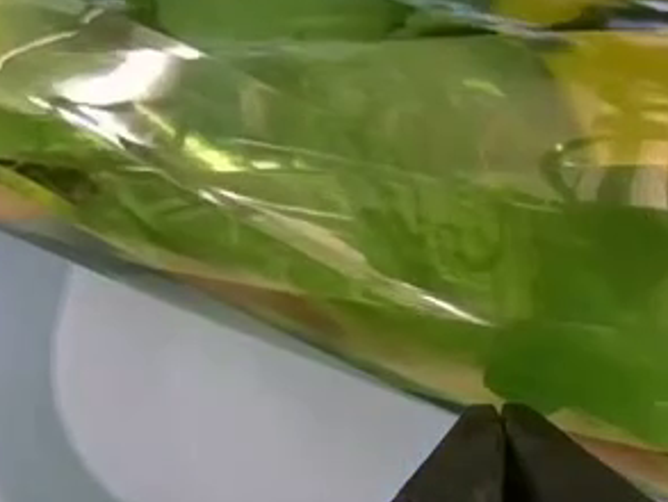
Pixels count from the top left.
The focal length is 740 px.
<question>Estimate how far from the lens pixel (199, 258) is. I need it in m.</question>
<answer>0.119 m</answer>
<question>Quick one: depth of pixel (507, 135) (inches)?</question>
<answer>4.0 in</answer>
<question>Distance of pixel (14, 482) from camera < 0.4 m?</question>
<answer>Yes</answer>
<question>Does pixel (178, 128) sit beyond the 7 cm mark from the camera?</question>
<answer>Yes</answer>
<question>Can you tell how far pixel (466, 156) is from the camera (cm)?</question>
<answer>10.3 cm</answer>
